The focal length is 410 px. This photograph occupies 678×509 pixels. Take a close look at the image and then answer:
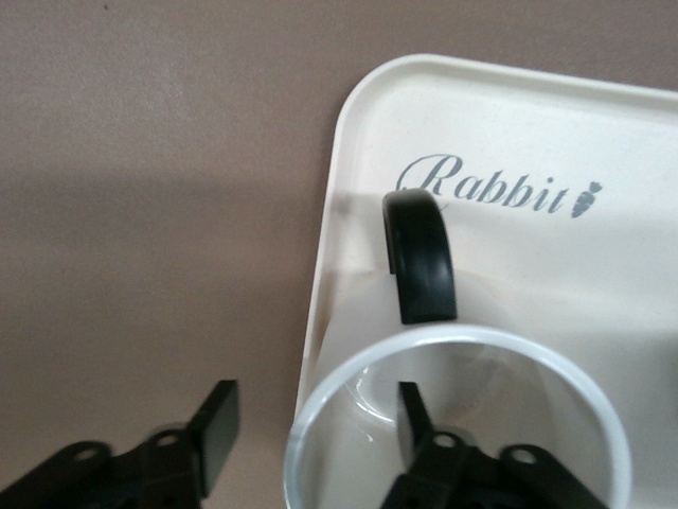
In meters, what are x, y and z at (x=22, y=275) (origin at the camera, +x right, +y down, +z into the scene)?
(-0.159, 0.008, 0.202)

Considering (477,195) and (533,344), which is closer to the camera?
(533,344)

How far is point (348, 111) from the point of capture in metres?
0.165

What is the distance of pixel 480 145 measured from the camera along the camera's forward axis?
0.572 ft

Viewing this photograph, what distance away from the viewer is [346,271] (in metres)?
0.189

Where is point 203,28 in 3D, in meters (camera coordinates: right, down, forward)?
(-0.059, -0.098, 0.173)

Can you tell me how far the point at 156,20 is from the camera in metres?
0.173

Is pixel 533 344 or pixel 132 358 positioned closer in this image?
pixel 533 344

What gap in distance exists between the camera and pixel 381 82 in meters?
0.167

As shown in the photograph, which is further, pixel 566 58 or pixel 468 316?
pixel 566 58

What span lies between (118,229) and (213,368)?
8.2cm

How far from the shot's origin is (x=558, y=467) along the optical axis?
101 mm

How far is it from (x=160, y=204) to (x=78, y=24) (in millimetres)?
82

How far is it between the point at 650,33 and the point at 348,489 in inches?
8.33

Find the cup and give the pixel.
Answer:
(456, 425)

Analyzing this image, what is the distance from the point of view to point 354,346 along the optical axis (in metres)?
0.116

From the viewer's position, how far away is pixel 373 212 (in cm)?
18.3

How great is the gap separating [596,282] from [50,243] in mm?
258
